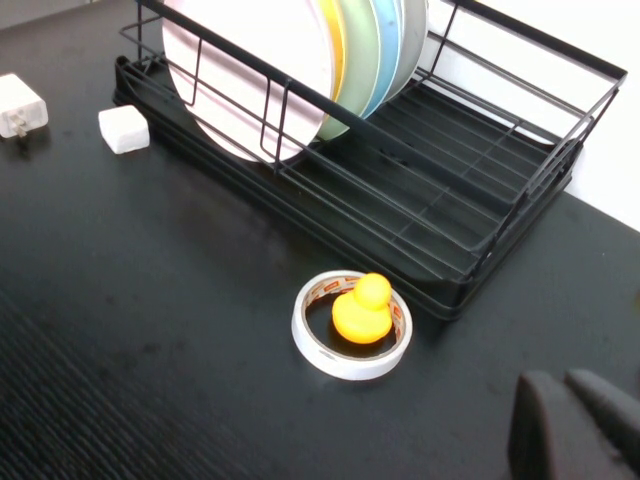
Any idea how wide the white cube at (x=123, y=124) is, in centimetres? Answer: Somewhere near 4.2 cm.
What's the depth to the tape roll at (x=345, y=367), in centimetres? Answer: That's 43.5 cm.
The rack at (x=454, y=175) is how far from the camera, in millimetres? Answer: Somewhere near 418 mm.
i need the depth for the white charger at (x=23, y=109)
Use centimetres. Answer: 55.6 cm or so.
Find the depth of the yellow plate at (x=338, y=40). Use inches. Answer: 19.9 in from the camera.
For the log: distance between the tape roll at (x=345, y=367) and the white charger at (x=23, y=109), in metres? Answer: Straight line: 0.378 m.
